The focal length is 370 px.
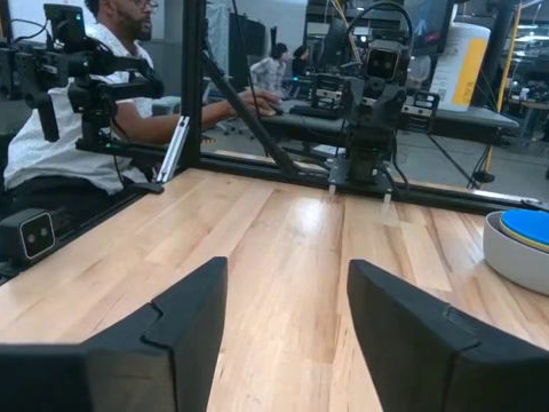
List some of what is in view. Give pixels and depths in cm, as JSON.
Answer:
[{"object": "person", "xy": [48, 152], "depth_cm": 78.0}]

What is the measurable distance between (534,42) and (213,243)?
5.263 meters

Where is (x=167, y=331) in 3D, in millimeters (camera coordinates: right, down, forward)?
(-18, 21, 62)

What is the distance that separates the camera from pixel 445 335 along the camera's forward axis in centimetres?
6.4

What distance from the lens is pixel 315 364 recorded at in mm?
325

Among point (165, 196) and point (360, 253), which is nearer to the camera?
point (360, 253)

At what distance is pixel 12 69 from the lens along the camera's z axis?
1.795 ft

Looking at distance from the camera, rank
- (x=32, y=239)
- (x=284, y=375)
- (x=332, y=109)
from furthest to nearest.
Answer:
(x=332, y=109)
(x=32, y=239)
(x=284, y=375)

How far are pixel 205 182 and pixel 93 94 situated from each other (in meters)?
0.287

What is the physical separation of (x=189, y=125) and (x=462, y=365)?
0.750 m

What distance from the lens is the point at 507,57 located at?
121.4 centimetres

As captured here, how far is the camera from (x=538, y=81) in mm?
4358

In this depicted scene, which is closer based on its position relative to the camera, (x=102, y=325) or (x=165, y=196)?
(x=102, y=325)

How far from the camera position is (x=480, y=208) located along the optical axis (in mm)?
713

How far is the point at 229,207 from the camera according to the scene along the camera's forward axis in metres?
0.612

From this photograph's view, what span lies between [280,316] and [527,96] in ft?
17.195

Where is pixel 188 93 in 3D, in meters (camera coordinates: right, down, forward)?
(-0.173, -0.225, 0.734)

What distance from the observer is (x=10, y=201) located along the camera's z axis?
0.747 meters
